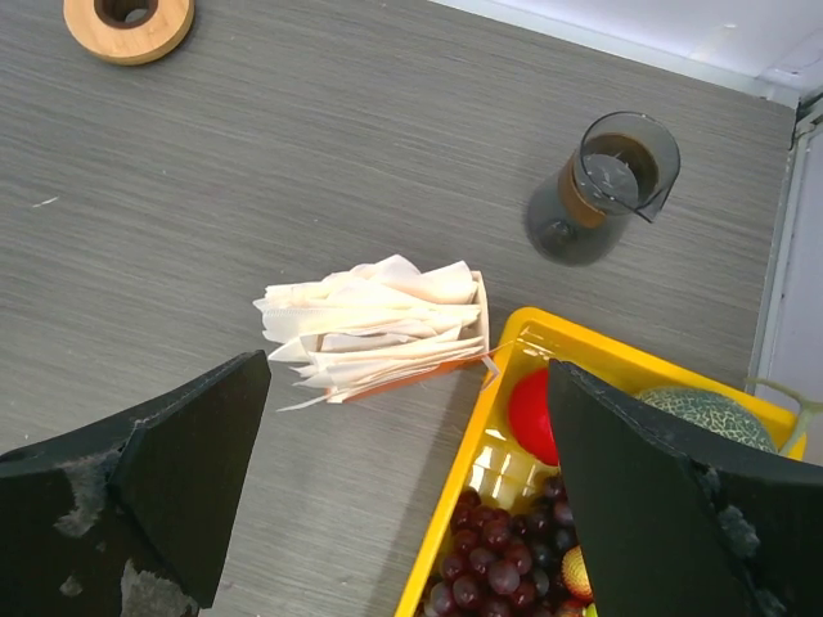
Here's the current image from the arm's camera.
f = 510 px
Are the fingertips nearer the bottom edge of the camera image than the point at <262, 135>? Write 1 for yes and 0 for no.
1
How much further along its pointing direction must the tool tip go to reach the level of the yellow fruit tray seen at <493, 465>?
90 millimeters
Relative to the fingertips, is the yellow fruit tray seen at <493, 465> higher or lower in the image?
lower
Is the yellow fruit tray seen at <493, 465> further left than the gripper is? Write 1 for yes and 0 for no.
0
